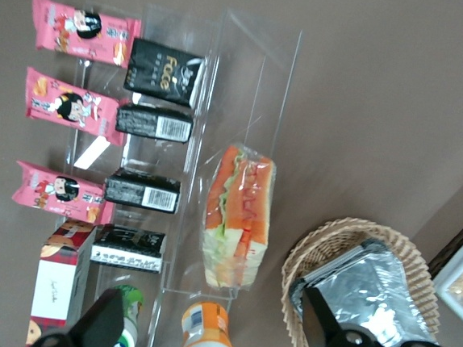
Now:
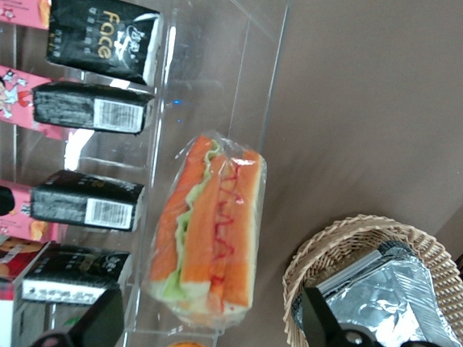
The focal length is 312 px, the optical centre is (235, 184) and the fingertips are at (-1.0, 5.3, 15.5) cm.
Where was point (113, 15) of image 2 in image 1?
[173, 60]
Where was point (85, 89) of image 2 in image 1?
[152, 110]
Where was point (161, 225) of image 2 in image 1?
[209, 200]
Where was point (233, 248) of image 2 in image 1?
[256, 213]
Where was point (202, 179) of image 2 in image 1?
[233, 174]
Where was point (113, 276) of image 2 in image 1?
[156, 248]
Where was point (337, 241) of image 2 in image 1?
[327, 236]
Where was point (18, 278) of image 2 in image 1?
[81, 248]
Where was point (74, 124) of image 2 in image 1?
[142, 133]
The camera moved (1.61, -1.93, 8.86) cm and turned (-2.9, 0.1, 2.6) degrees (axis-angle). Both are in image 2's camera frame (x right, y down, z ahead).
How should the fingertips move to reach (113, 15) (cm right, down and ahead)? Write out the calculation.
In image 1: (173, 60)
Lens distortion: small
Corrected for the turn = (173, 60) rotated by (2.9, -0.1, -2.6) degrees = (165, 44)
Shift in x = 165 - 113 = 52 px
Pixels from centre = 165 - 235 = -70 px
Depth = (focal length × move right - pixels from centre × move ahead) / shift = (312 × 1.61 - (-70) × 8.86) / 52 = (502.32 - (-620.2)) / 52 = 1122.52 / 52 = 21.6 cm
Right of the camera ≈ -8.5 cm
Down from the camera ≈ -11.9 cm
Offset = (right, down, depth) - fingertips = (-8.5, -11.9, 21.6) - (-1.0, 5.3, 15.5) = (-7.5, -17.2, 6.1) cm
If I closed now, would that point be between the fingertips? no
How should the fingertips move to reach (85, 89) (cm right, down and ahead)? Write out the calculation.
In image 1: (152, 110)
Lens distortion: small
Corrected for the turn = (152, 110) rotated by (2.9, -0.1, -2.6) degrees = (147, 97)
Shift in x = 147 - 85 = 62 px
Pixels from centre = 147 - 235 = -88 px
Depth = (focal length × move right - pixels from centre × move ahead) / shift = (312 × 1.61 - (-88) × 8.86) / 62 = (502.32 - (-779.68)) / 62 = 1282 / 62 = 20.7 cm
Right of the camera = (x - centre x) × depth / focal length = (85 - 235) × 20.7 / 312 = -10.0 cm
Down from the camera = (y - centre y) × depth / focal length = (89 - 184) × 20.7 / 312 = -6.3 cm
Offset = (right, down, depth) - fingertips = (-10.0, -6.3, 20.7) - (-1.0, 5.3, 15.5) = (-9.0, -11.6, 5.2) cm
If I closed now, would that point be between the fingertips? no
